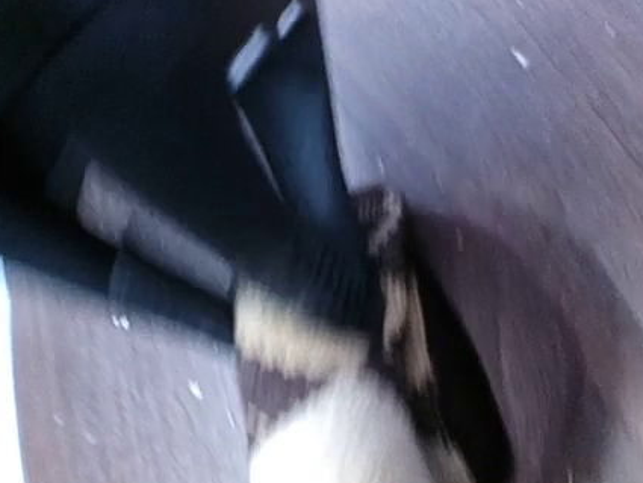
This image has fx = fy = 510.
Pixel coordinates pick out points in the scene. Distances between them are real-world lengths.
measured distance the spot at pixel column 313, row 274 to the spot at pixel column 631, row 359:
0.061 m
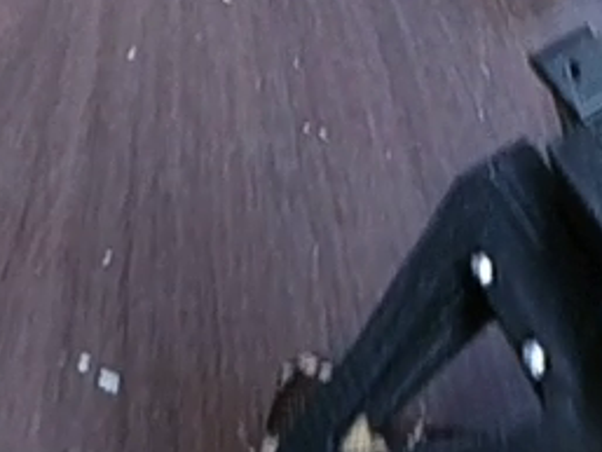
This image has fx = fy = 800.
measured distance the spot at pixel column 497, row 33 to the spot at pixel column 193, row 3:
0.148 m
